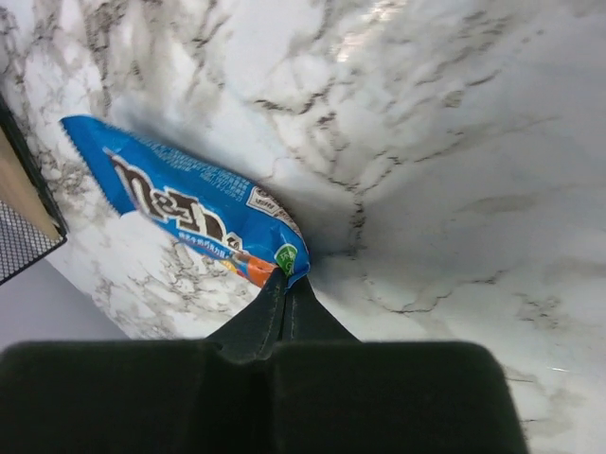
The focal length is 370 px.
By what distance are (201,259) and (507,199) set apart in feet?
0.579

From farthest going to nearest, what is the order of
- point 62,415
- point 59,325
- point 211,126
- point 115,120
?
point 59,325
point 115,120
point 211,126
point 62,415

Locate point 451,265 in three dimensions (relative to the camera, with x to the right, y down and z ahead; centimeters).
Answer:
(4.8, 1.2, 12.2)

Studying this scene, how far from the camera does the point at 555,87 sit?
3.00 inches

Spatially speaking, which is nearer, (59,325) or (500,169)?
(500,169)

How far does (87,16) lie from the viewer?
14.1cm

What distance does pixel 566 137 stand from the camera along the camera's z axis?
0.266 feet

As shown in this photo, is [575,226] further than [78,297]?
No

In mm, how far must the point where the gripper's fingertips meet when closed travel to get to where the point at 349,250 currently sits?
26

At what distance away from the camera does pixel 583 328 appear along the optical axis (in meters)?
0.110

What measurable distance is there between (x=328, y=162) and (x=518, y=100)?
5.8cm

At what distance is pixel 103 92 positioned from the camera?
6.60 inches

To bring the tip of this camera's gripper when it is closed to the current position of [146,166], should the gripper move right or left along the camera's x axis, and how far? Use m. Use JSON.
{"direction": "left", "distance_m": 0.057}

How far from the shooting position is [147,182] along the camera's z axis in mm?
151

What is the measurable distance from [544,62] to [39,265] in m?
0.621

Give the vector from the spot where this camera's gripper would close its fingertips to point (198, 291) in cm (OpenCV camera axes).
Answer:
(-7.1, 2.5, 11.7)

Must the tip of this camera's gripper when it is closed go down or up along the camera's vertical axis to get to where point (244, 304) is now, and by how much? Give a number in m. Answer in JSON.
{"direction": "down", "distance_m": 0.028}

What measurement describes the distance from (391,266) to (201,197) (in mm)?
77

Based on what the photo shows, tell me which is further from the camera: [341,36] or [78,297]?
[78,297]

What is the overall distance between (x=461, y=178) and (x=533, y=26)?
0.127ft

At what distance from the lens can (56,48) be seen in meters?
0.166

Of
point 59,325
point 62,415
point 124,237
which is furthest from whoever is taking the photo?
point 59,325

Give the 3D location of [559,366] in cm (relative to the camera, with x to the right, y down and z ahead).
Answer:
(8.6, 4.7, 12.5)

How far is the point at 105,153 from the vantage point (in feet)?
0.504

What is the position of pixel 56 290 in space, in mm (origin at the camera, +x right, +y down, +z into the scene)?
(-358, 89, 528)

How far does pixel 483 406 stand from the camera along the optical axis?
0.030m
